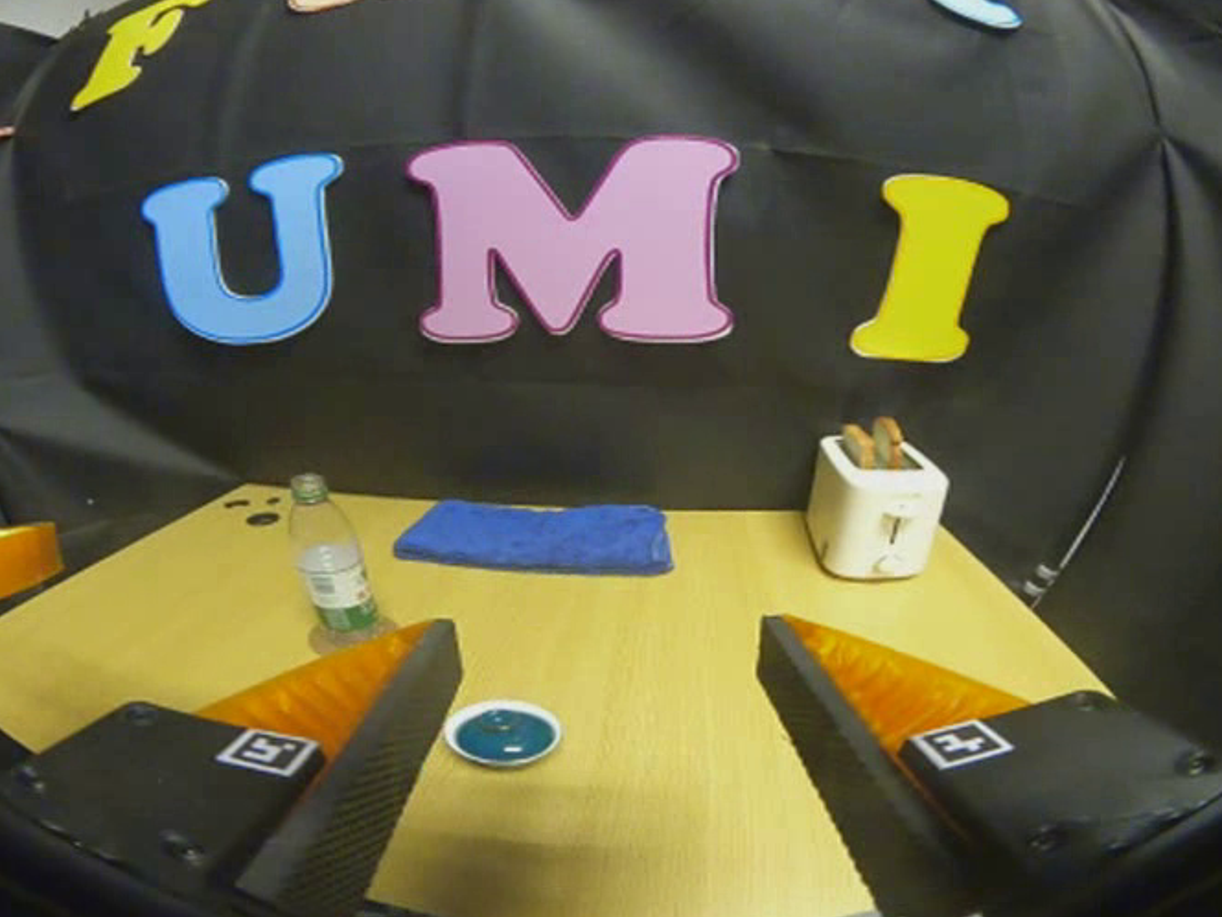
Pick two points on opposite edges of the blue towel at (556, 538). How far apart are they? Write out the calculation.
True size ~ 35.4 cm
Edge pixels: (404, 534), (667, 541)
Size in pixels = sqrt((667 - 404)**2 + (541 - 534)**2) = 263 px
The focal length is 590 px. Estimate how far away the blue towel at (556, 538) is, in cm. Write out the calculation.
Distance = focal length * true size / size in pixels = 590 * 35.4 / 263 = 79.4 cm
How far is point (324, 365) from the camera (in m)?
0.76
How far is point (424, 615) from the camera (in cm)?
59.8
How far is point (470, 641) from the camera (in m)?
0.56
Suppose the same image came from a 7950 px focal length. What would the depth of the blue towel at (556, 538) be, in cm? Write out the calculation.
Distance = focal length * true size / size in pixels = 7950 * 35.4 / 263 = 1070.1 cm
